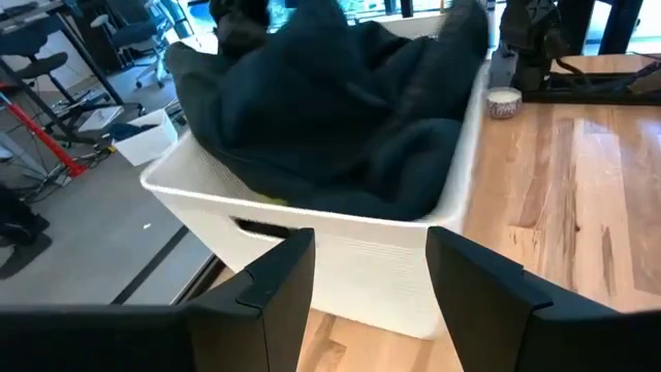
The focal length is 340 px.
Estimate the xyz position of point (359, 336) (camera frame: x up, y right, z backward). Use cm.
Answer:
(-17.5, 3.2, -39.7)

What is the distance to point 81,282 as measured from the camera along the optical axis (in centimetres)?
181.0

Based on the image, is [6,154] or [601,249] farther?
[6,154]

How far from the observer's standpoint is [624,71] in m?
0.624

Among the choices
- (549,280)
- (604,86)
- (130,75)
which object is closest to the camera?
(549,280)

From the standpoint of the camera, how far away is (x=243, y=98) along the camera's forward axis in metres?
0.349

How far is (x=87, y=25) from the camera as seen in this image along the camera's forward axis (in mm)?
3430

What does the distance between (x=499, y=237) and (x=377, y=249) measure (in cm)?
26.6

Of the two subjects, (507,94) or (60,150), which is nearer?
(507,94)

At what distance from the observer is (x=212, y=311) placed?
4.1 cm

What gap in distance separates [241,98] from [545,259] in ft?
1.330

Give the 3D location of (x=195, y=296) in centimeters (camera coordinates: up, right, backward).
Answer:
(-15.8, -20.4, -49.3)

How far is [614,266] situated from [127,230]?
232.3cm

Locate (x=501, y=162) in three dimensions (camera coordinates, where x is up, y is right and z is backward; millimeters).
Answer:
(43, 275, -545)

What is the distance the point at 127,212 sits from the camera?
7.258 ft

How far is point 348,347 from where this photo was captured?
39.1 cm

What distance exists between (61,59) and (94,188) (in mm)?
1734

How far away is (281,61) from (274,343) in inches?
13.03

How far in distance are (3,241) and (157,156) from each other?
1.096 metres

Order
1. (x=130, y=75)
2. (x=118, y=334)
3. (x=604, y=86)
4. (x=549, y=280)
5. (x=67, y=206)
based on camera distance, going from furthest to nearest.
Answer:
(x=130, y=75), (x=67, y=206), (x=604, y=86), (x=549, y=280), (x=118, y=334)

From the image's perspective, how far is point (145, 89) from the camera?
385.3 cm

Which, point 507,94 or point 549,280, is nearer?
point 549,280

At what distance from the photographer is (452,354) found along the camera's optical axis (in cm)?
36.0
